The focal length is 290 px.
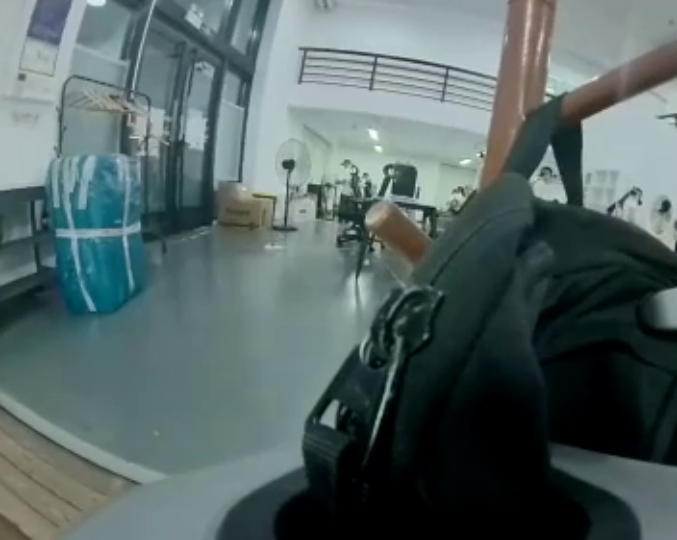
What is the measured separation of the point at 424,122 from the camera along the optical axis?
5.149 meters

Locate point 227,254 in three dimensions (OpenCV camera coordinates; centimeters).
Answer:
(-114.1, -16.2, 307.8)

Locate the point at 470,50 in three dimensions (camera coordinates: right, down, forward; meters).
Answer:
(2.222, -4.316, 4.494)

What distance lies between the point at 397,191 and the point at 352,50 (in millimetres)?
3363

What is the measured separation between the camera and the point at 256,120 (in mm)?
4755

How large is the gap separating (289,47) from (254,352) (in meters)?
5.653

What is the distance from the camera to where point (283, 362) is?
139.2 centimetres

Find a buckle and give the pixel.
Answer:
[389, 381]

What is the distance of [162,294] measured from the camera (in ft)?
6.611

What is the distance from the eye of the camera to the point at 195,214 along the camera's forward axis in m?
4.086

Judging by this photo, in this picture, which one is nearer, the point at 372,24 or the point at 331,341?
the point at 331,341

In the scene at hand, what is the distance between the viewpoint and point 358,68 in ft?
17.009

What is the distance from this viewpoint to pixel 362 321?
182.7 centimetres

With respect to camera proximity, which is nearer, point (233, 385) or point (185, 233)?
point (233, 385)

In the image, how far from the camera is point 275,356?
1.438m

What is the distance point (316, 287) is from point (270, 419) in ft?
4.643

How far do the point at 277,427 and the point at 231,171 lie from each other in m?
4.648

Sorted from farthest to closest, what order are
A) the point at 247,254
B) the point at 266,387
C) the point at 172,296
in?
the point at 247,254 → the point at 172,296 → the point at 266,387
